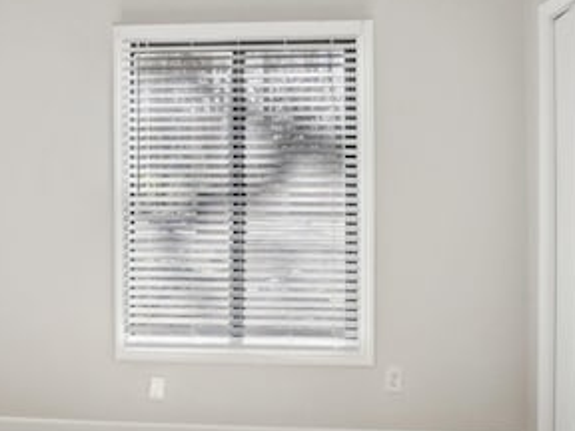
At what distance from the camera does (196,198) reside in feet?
12.5

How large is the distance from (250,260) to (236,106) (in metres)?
0.84

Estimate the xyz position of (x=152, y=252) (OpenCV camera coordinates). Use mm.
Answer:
(-751, 205, 3793)

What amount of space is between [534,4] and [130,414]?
299 centimetres

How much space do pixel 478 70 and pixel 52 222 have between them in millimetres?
2414

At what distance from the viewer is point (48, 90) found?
12.2 ft

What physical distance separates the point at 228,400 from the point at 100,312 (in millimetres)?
851

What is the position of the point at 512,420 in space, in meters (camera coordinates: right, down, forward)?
(1.15, 1.07, 3.89)

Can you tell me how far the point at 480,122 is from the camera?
387 cm

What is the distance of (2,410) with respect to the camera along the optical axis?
12.2 ft

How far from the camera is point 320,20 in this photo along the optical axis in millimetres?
3782

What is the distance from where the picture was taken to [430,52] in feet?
12.6

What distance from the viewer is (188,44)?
12.4 feet

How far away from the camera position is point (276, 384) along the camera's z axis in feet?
12.5

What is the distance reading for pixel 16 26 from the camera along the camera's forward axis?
12.1 ft

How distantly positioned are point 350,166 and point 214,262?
896mm

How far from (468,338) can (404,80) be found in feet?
4.59

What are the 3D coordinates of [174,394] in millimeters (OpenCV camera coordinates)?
(-625, 986, 3777)
